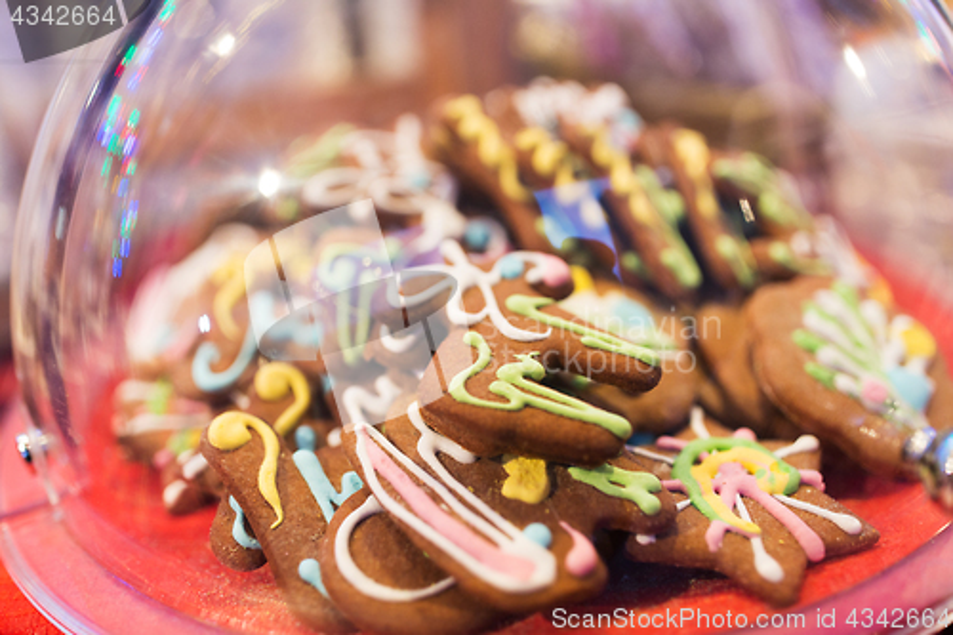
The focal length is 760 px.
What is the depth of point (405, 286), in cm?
22.0
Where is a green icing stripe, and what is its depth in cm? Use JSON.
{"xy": [528, 391], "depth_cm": 18.6}
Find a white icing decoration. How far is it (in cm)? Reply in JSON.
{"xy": [462, 510], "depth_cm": 17.8}
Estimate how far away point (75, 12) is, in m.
0.237
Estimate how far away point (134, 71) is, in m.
0.252
